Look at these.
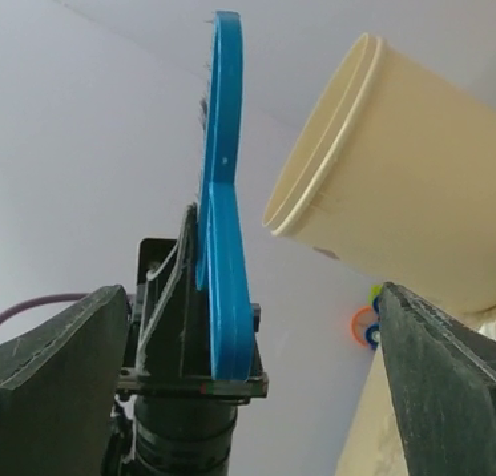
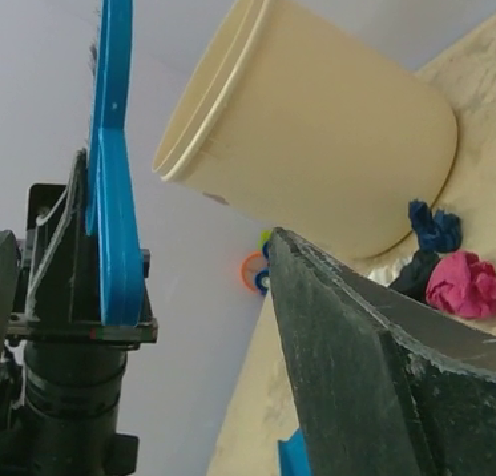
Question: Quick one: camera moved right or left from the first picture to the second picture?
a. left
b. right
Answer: b. right

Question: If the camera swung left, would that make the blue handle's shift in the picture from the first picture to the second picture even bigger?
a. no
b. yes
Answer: a. no

